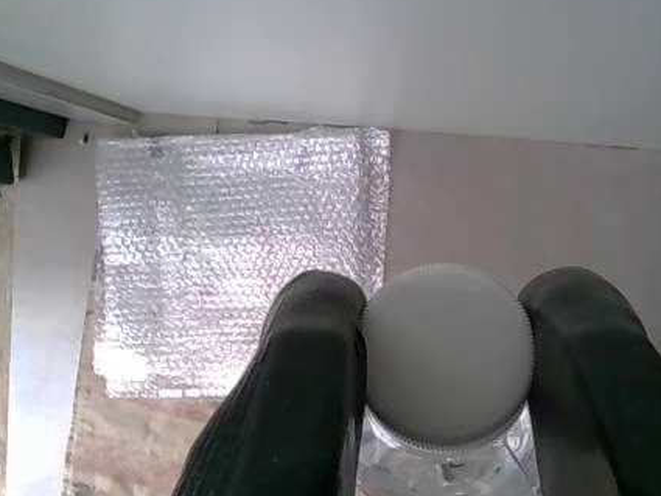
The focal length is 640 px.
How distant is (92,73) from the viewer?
1.690 ft

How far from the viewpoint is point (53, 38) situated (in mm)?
414

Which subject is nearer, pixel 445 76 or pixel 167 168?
pixel 445 76

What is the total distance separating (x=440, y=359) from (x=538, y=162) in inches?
22.37

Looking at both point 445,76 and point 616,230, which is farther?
point 616,230

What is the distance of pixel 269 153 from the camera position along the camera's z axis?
2.206ft

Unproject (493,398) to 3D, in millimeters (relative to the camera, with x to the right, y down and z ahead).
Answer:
(22, 21, 84)

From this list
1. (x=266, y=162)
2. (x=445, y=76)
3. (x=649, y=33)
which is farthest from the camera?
(x=266, y=162)

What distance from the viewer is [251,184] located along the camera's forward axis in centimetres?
68.0

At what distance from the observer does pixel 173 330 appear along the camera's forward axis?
71.6cm

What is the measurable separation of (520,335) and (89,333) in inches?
28.96

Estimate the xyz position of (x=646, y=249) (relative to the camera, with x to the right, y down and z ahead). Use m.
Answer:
(0.308, 0.001, 0.590)

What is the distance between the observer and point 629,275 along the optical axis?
59.4cm

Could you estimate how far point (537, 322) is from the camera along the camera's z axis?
0.290 feet

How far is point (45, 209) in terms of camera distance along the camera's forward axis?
0.764 metres

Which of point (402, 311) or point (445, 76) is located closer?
point (402, 311)

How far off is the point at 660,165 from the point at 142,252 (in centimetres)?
54.8

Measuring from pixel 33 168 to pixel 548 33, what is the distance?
2.122ft

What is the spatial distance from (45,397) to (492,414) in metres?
0.798

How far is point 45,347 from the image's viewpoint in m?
0.776

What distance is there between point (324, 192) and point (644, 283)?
33.4 centimetres

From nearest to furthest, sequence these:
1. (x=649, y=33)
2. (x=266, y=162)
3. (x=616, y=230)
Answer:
(x=649, y=33) → (x=616, y=230) → (x=266, y=162)

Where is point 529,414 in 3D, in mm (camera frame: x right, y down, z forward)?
(29, 24, 88)
